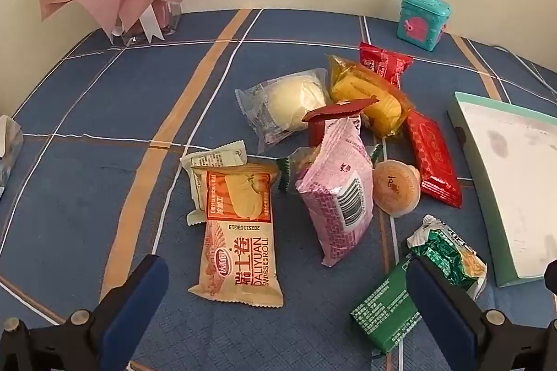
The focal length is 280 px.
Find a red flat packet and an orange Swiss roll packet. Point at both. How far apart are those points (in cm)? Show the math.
Red flat packet: at (434, 158), depth ≈ 24.1 cm
Orange Swiss roll packet: at (241, 233), depth ≈ 18.5 cm
Gap in the image plane ≈ 17.9 cm
Depth gap = 24.1 - 18.5 = 5.6 cm
Distance = √(gap in the image plane² + depth gap²) = √(17.9² + 5.6²) = 18.8 cm
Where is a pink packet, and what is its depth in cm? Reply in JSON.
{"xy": [339, 197], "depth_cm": 15.0}
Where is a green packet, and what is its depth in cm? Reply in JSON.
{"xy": [387, 311], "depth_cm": 16.1}
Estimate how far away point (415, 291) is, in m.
0.091
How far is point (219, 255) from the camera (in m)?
0.173
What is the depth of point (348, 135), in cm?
16.6
